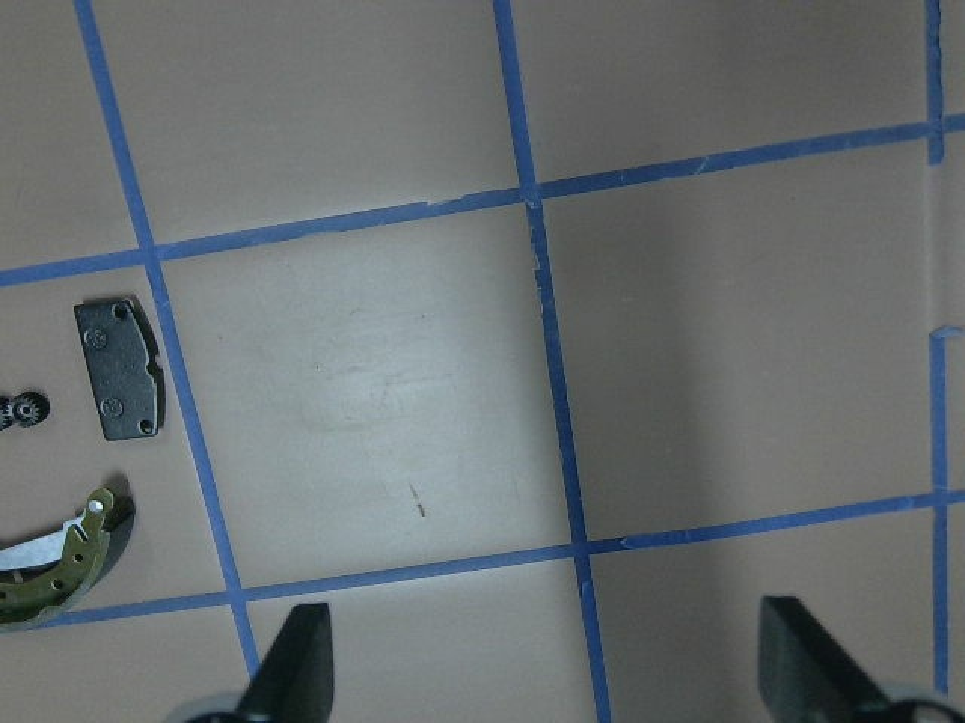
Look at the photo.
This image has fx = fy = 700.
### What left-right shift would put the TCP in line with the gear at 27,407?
left 31.0 centimetres

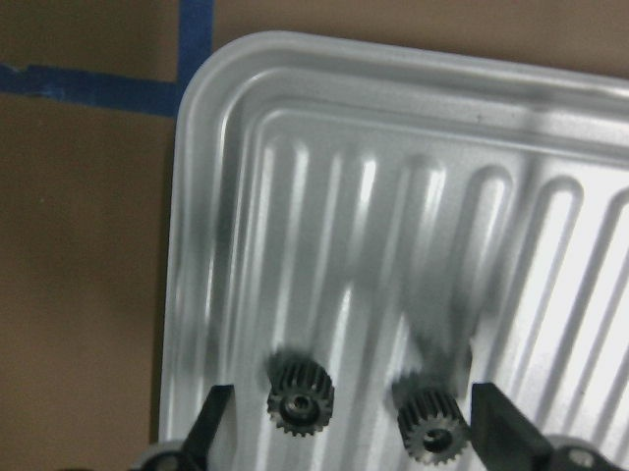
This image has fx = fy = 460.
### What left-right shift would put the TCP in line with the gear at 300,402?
left 1.7 centimetres

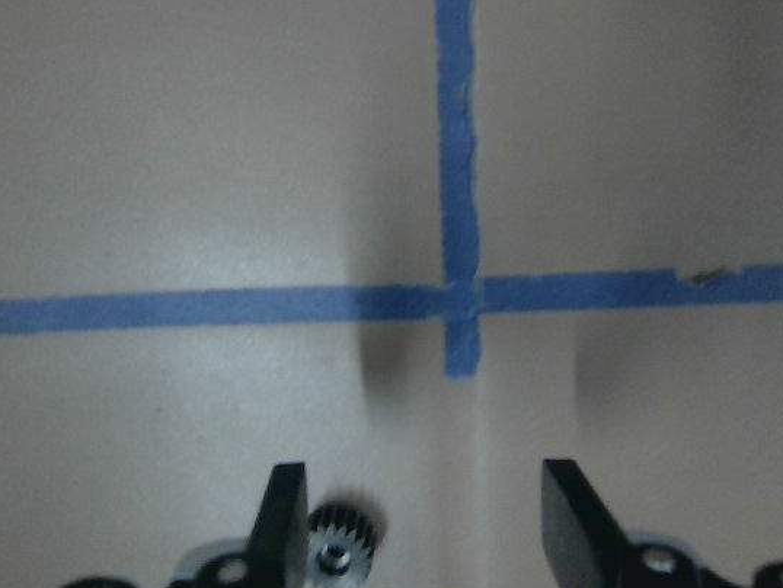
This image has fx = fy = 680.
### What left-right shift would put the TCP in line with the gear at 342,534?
left 2.0 centimetres

